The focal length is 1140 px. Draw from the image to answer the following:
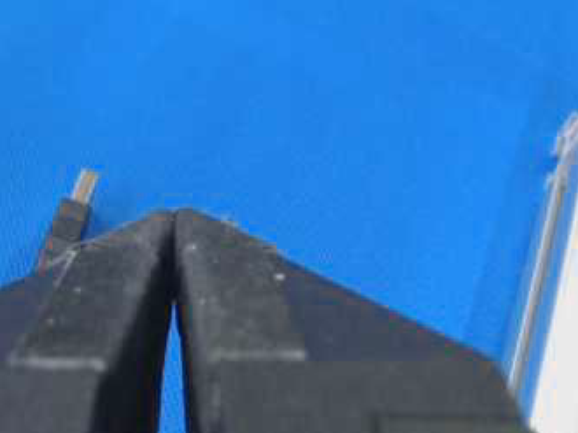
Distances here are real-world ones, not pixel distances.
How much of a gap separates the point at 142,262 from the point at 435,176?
20.4cm

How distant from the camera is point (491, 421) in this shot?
0.273 ft

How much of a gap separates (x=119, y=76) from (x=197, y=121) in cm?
2.5

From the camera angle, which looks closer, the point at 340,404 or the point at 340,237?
the point at 340,404

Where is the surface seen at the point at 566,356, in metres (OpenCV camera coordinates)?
(0.065, 0.033, 0.277)

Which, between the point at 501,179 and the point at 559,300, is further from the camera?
the point at 501,179

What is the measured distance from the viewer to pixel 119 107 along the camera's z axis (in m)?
0.30

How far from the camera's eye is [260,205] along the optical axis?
0.968 feet

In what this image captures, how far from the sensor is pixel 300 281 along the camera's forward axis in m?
0.12

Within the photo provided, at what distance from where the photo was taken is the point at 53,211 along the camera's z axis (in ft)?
0.90

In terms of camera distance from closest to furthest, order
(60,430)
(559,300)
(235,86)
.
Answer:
(60,430), (559,300), (235,86)

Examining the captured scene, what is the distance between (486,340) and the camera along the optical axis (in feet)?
0.95

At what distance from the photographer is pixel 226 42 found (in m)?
0.33

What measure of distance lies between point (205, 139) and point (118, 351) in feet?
0.68

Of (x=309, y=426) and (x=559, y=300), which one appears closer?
(x=309, y=426)

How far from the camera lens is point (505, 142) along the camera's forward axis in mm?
338

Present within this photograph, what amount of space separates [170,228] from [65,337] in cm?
4.4

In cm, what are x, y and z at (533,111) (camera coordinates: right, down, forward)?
(7.3, -3.2, 35.1)

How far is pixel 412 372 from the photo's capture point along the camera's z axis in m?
0.09

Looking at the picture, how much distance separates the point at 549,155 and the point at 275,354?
10.09 inches

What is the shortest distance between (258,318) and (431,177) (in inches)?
8.61

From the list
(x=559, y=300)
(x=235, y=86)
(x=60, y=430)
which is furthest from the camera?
(x=235, y=86)

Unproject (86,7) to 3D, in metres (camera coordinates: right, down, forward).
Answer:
(-0.058, -0.060, 0.325)
